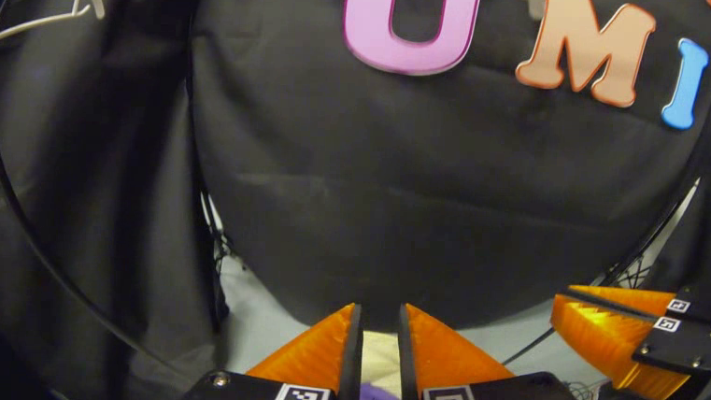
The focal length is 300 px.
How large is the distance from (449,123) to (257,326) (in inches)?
30.80

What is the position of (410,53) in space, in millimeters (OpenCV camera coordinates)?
(97, -306, 483)

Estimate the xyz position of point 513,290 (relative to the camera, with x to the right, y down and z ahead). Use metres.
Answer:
(0.439, 0.302, 0.732)

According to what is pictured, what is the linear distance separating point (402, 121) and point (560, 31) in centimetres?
37.5

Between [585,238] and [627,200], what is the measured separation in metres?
0.16

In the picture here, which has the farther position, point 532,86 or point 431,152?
point 431,152

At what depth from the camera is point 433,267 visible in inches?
27.89

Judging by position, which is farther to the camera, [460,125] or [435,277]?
[435,277]

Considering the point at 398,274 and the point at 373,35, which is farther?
the point at 398,274

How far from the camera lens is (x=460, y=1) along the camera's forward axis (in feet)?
1.30

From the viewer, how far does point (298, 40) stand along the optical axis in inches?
19.52

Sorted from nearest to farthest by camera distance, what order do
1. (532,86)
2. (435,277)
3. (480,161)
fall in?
(532,86) < (480,161) < (435,277)

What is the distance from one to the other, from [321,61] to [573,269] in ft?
2.81

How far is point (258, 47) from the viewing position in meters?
0.51

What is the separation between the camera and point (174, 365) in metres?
0.51

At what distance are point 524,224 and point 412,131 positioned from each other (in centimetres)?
36.3

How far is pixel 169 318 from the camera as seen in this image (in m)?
0.52

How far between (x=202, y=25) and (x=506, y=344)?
128.1cm

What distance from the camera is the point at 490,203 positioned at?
0.60 m

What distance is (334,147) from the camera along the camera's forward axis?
0.60 metres

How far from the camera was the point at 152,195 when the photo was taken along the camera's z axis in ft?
1.68

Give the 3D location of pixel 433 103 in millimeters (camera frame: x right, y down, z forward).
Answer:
(148, -211, 533)

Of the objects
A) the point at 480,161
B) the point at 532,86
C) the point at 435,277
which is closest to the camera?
the point at 532,86
